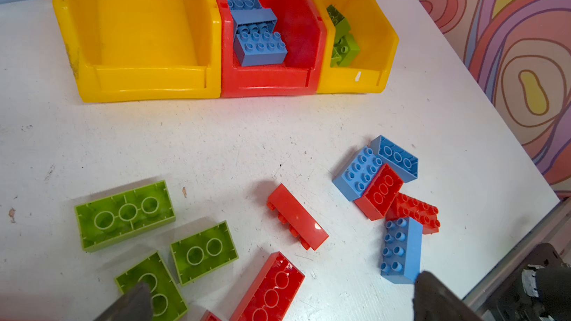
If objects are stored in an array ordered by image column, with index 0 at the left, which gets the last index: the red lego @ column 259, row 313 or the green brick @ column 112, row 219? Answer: the red lego
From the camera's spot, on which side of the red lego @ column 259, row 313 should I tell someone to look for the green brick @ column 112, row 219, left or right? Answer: left
